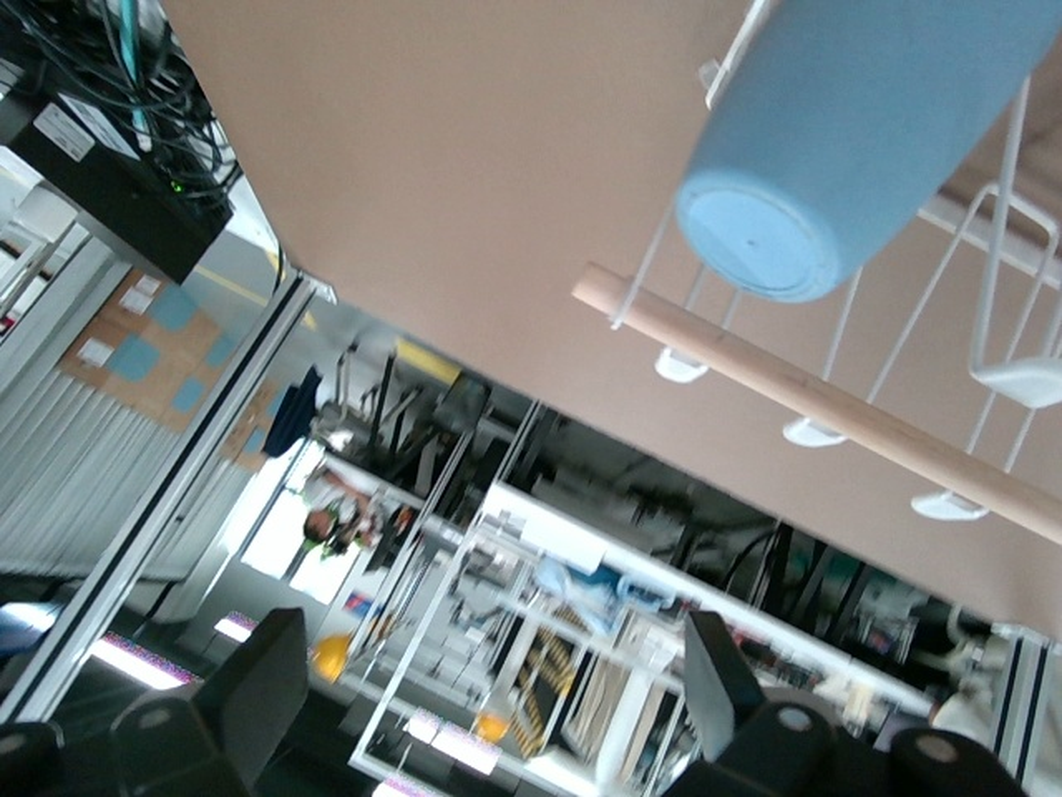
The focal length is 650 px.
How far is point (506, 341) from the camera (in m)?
0.79
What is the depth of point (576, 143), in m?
0.42
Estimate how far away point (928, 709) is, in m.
2.16
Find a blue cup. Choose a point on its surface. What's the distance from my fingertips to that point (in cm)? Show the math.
Where the fingertips would meet: pixel (495, 649), depth ≈ 16.4 cm
Blue cup: pixel (855, 143), depth ≈ 15.5 cm
Forward = object depth − fingertip depth = 15.5 − 16.4 = -0.9 cm
Right of the fingertips ≈ 8.8 cm
Down from the fingertips ≈ -12.6 cm
Distance = √(forward² + right² + down²) = √((-0.9)² + 8.8² + (-12.6)²) = 15.4 cm
